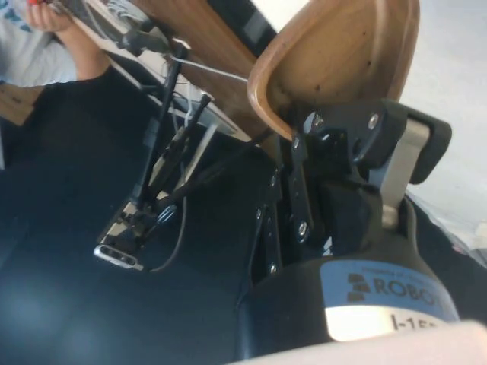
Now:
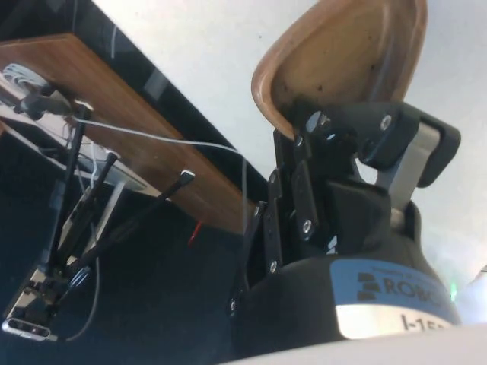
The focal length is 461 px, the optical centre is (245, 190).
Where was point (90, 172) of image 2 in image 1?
[185, 111]
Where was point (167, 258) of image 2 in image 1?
[251, 205]
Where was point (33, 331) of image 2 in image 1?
[122, 259]
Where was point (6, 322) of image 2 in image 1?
[98, 248]
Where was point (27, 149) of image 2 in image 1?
[130, 85]
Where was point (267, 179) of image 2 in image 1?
hidden
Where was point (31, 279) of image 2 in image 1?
[123, 211]
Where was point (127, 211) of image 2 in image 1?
[217, 154]
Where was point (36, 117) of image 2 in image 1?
[137, 53]
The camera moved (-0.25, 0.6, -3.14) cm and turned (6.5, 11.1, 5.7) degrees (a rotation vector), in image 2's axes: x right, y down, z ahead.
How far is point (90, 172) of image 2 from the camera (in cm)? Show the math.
In image 1: (185, 111)
Lens distortion: small
Without the rotation = (185, 111) rotated by (-6.5, -11.1, -5.7) degrees = (87, 173)
Parallax in x = 87 - 90 = -3 px, too small to triangulate
Depth ~ 157.0 cm
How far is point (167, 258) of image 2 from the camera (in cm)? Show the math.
In image 1: (251, 205)
Lens distortion: small
Without the rotation = (251, 205) rotated by (-6.5, -11.1, -5.7) degrees = (165, 262)
Parallax in y = 262 - 258 = 4 px, too small to triangulate
Depth ~ 145.6 cm
